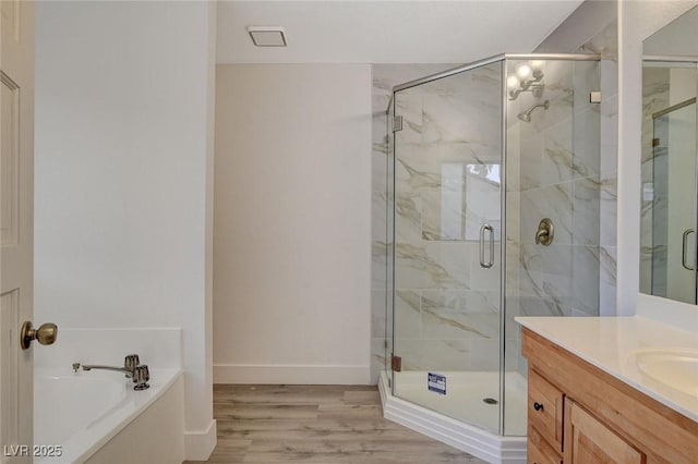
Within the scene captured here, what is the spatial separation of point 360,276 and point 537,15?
6.58 feet

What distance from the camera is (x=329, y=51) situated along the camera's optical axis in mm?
2715

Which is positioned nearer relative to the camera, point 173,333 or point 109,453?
point 109,453

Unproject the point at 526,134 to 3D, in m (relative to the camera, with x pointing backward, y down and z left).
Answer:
(-2.31, -0.58, -1.06)

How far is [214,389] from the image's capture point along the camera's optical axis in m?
2.82

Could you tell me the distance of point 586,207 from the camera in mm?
2039

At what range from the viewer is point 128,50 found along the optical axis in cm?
199

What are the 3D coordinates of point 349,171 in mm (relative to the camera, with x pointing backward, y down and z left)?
(-2910, -455, -4)

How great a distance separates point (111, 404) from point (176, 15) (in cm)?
191

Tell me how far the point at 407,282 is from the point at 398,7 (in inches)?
69.0

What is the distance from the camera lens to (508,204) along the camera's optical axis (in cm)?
228

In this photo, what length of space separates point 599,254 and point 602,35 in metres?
1.10

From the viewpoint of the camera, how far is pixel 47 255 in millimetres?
1984

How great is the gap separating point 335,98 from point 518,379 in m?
2.27

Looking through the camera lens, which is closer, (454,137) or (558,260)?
(558,260)

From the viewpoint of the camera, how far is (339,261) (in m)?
2.92

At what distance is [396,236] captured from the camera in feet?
9.17

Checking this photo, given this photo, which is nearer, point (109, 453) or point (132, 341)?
point (109, 453)

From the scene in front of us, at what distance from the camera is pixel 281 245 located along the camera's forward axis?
9.58 feet

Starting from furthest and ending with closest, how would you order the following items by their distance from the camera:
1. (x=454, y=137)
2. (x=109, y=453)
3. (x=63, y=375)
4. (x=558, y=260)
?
(x=454, y=137)
(x=558, y=260)
(x=63, y=375)
(x=109, y=453)

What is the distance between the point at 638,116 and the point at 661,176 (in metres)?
0.32

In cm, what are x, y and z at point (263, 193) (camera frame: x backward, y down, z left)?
(-292, -29, 64)

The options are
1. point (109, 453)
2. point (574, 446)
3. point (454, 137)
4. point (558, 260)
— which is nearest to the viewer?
point (574, 446)
